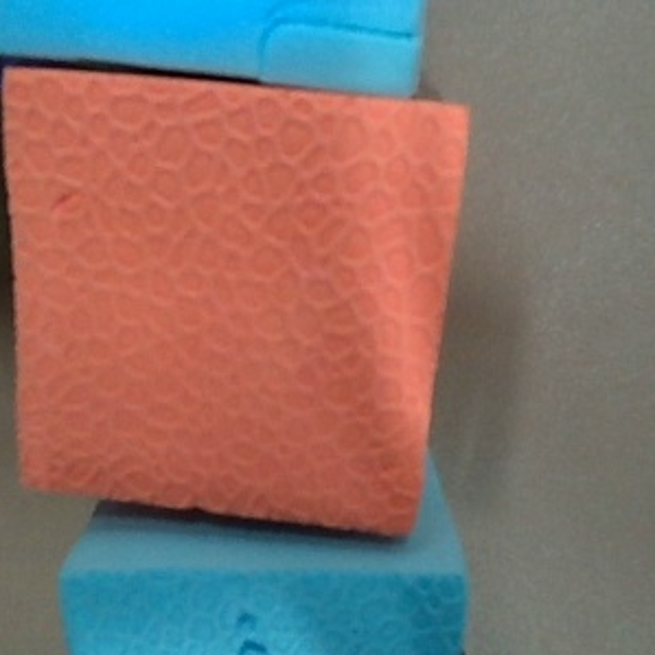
1. Width across the orange block seen at column 233, row 246, please. I need it in m. Round it.
0.06m
